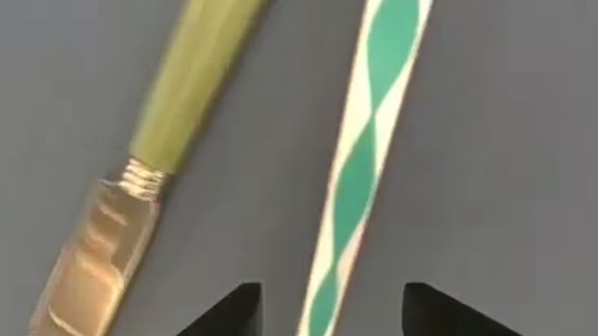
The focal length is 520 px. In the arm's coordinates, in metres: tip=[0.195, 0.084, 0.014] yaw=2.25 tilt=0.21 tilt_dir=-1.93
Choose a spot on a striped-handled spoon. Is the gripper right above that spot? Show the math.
Striped-handled spoon: at (367, 159)
Going straight down, the gripper lands at: (333, 265)
Gap right in the image ≈ 0.008 m
Gap up in the image ≈ 0.028 m
Image right, in the arm's axes = (cos(yaw), sin(yaw)) = (cos(2.25), sin(2.25)) = (-0.628, 0.778)
Image up, in the arm's axes = (-sin(yaw), cos(yaw)) = (-0.778, -0.628)
Move = gap right × image right + gap up × image up = 0.008 × (-0.628, 0.778) + 0.028 × (-0.778, -0.628) = (-0.027, -0.011) m
Goal = tip + move = (0.195, 0.084) + (-0.027, -0.011) = (0.168, 0.073) m
Length of the move = √((-0.027)² + (-0.011)²) = 0.029 m
Lined up (within 0.02 m)? 0.029 ≥ 0.02, so no
